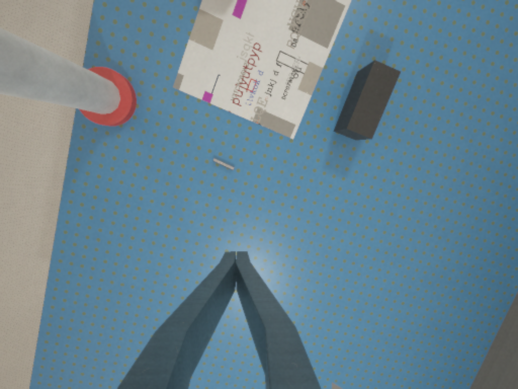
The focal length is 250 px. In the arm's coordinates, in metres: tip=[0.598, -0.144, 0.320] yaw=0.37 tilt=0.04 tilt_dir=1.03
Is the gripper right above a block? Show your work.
Block: at (366, 100)
Going straight down, the gripper lands at: (240, 190)
Gap right in the image ≈ 0.203 m
Gap up in the image ≈ 0.149 m
Image right, in the arm's axes = (cos(yaw), sin(yaw)) = (cos(0.37), sin(0.37)) = (0.932, 0.362)
Image up, in the arm's axes = (-sin(yaw), cos(yaw)) = (-0.362, 0.932)
Move = gap right × image right + gap up × image up = 0.203 × (0.932, 0.362) + 0.149 × (-0.362, 0.932) = (0.135, 0.212) m
New position = tip + move = (0.598, -0.144) + (0.135, 0.212) = (0.733, 0.068) m
Length of the move = √(0.135² + 0.212²) = 0.251 m
Lined up (within 0.02 m)? 0.251 ≥ 0.02, so no
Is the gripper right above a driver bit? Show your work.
Driver bit: at (224, 163)
Going straight down, the gripper lands at: (240, 190)
Gap right in the image ≈ -0.028 m
Gap up in the image ≈ 0.052 m
Image right, in the arm's axes = (cos(yaw), sin(yaw)) = (cos(0.37), sin(0.37)) = (0.932, 0.362)
Image up, in the arm's axes = (-sin(yaw), cos(yaw)) = (-0.362, 0.932)
Move = gap right × image right + gap up × image up = -0.028 × (0.932, 0.362) + 0.052 × (-0.362, 0.932) = (-0.045, 0.038) m
New position = tip + move = (0.598, -0.144) + (-0.045, 0.038) = (0.553, -0.106) m
Length of the move = √((-0.045)² + 0.038²) = 0.059 m
Lined up (within 0.02 m)? 0.059 ≥ 0.02, so no
